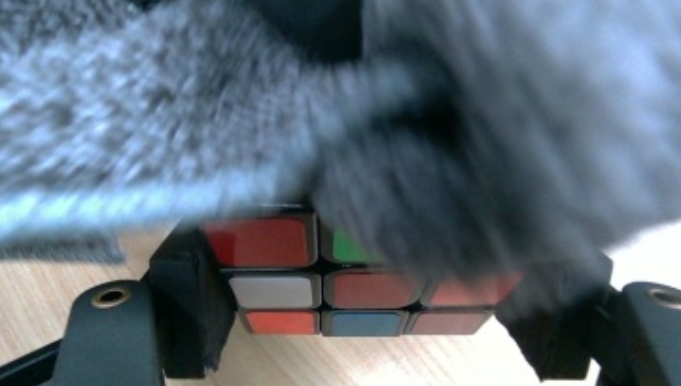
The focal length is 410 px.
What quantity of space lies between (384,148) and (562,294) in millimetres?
41

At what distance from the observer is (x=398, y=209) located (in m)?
0.061

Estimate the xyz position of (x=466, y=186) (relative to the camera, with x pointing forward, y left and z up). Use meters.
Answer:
(0.058, -0.017, 0.001)

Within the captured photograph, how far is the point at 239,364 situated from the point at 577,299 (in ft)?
0.370

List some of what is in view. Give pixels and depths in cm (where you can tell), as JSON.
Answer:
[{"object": "cube", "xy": [333, 280], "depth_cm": 7.8}, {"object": "hat", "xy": [454, 114]}]

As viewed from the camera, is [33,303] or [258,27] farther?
[33,303]

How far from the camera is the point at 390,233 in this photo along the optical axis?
6.2 cm

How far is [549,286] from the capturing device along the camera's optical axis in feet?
0.238

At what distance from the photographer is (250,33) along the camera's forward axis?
0.214 ft

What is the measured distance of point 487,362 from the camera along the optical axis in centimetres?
17.1

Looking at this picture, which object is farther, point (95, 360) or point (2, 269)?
point (2, 269)

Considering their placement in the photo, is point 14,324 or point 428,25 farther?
point 14,324

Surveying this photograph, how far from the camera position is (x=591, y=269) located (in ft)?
0.230

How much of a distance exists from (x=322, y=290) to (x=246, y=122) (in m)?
0.039

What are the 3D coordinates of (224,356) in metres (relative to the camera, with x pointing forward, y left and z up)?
(0.143, 0.041, -0.057)

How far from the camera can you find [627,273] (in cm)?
22.9

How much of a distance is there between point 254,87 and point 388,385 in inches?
5.28

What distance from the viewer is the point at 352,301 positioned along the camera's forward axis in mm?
84
